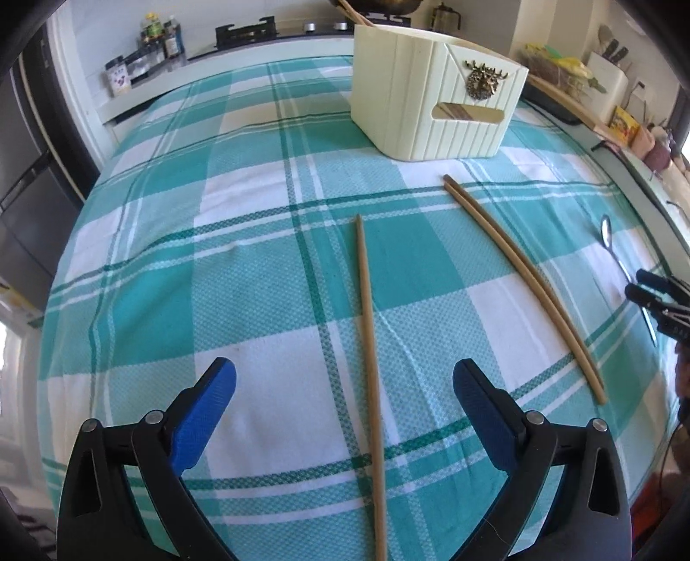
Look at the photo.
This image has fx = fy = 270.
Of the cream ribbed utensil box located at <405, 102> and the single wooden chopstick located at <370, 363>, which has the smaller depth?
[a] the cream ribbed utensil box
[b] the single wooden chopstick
b
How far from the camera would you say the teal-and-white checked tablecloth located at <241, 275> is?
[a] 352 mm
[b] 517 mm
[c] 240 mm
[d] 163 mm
d
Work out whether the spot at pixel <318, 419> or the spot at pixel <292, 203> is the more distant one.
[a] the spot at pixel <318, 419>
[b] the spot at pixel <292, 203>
b
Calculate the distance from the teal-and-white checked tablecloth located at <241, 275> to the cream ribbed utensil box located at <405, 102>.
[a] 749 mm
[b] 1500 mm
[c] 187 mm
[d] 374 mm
c
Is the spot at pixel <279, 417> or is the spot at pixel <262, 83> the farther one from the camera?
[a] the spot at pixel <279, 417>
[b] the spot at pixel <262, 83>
b
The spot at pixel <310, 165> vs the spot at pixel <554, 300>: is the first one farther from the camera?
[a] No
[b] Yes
b
